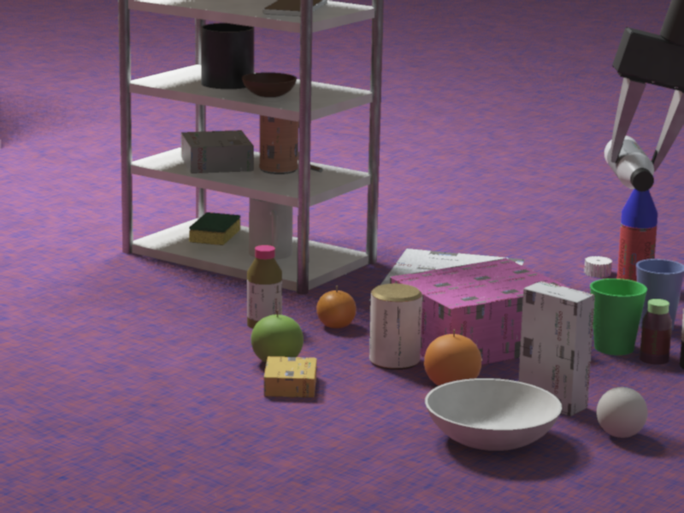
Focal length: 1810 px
the bottle seen at (x=637, y=233) camera range ... 2.95 m
the bowl seen at (x=269, y=84) to the bottle seen at (x=637, y=233) dist ... 0.65 m
the ball seen at (x=622, y=412) to the spot at (x=651, y=345) dist ... 0.32 m
distance from camera to the spot at (x=612, y=350) ... 2.69 m
depth at the can seen at (x=395, y=326) ... 2.59 m
estimated 3D distance, the can seen at (x=395, y=326) to the spot at (x=493, y=280) ... 0.20 m
deeper object, the ball seen at (x=622, y=412) vs the spot at (x=493, y=280) ... the spot at (x=493, y=280)
